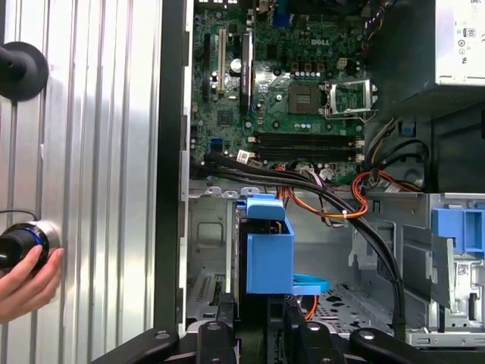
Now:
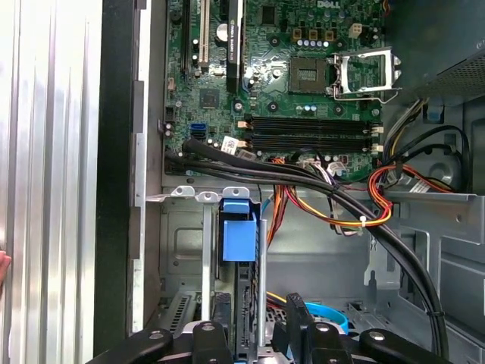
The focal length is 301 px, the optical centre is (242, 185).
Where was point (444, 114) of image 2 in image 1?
[416, 129]
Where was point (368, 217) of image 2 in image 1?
[349, 211]
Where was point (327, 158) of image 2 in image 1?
[320, 166]
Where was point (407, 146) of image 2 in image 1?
[384, 156]
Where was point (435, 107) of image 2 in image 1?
[408, 123]
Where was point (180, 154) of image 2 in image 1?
[202, 163]
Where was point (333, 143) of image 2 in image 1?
[324, 153]
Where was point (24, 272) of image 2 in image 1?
[76, 258]
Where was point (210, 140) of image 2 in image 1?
[226, 152]
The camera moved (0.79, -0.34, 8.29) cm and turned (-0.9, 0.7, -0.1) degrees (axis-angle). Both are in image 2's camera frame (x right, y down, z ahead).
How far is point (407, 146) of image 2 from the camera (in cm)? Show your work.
Match in image 1: (384, 156)
Lens distortion: small
Without the rotation = (384, 156) rotated by (0.9, -0.7, 0.1) degrees = (380, 152)
Disparity in x = 380 - 407 = -27 px
Pixels from centre = 380 - 242 = 138 px
Depth = (focal length * move right - pixels from centre * move ahead) / disparity = (301 * 0.79 - 138 * 8.29) / (-27) = (237.79 - 1144.02) / (-27) = -906.23 / (-27) = 33.6 cm
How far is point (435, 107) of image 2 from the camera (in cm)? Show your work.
Match in image 1: (408, 123)
Lens distortion: small
Without the rotation = (408, 123) rotated by (0.9, -0.7, 0.1) degrees = (404, 119)
Disparity in x = 404 - 435 = -31 px
Pixels from centre = 404 - 242 = 162 px
Depth = (focal length * move right - pixels from centre * move ahead) / disparity = (301 * 0.79 - 162 * 8.29) / (-31) = (237.79 - 1342.98) / (-31) = -1105.19 / (-31) = 35.7 cm
